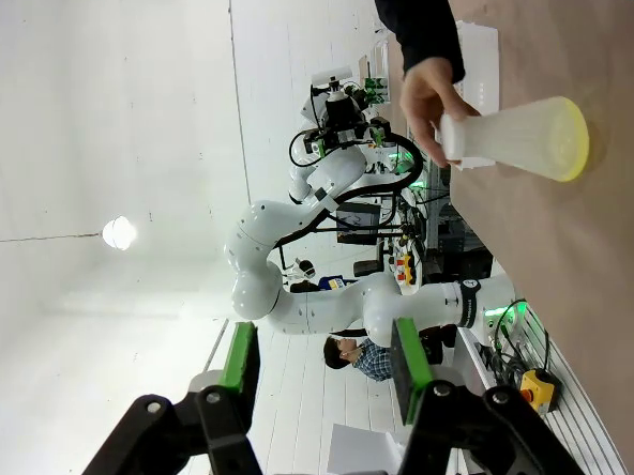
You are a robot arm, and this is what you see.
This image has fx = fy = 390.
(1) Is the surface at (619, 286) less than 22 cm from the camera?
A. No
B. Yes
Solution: A. No
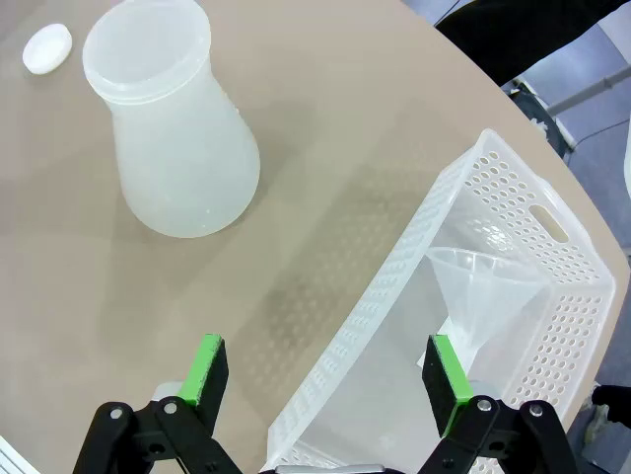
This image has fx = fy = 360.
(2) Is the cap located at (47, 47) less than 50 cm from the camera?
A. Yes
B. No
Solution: A. Yes
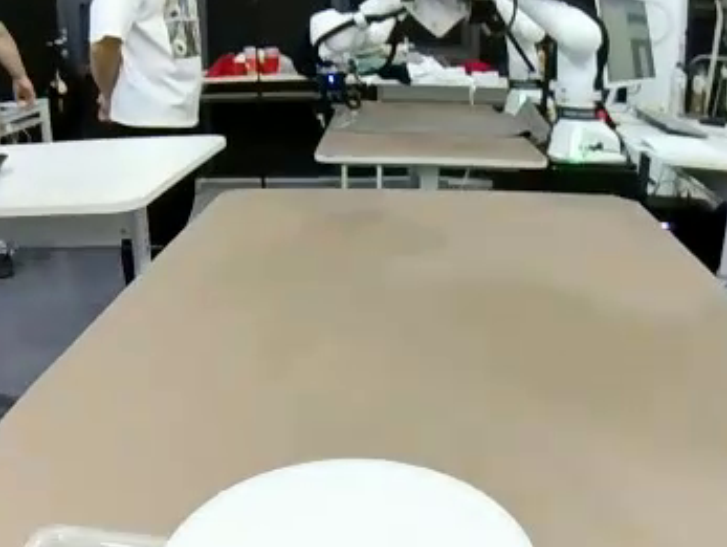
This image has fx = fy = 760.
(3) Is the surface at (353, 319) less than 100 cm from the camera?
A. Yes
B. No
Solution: A. Yes
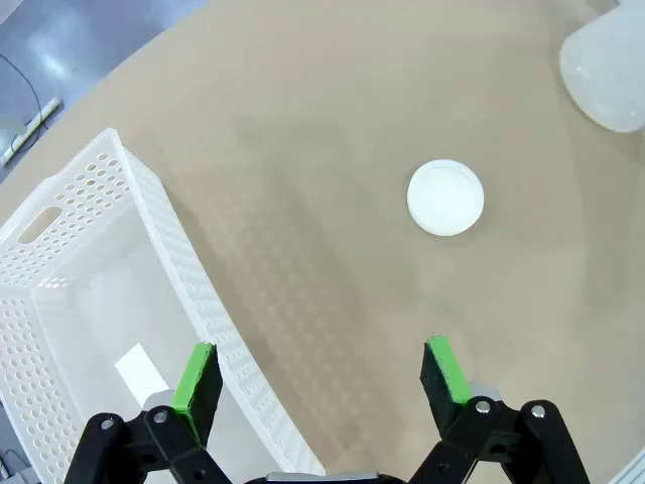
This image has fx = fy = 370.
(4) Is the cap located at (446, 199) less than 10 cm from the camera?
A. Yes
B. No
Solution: B. No
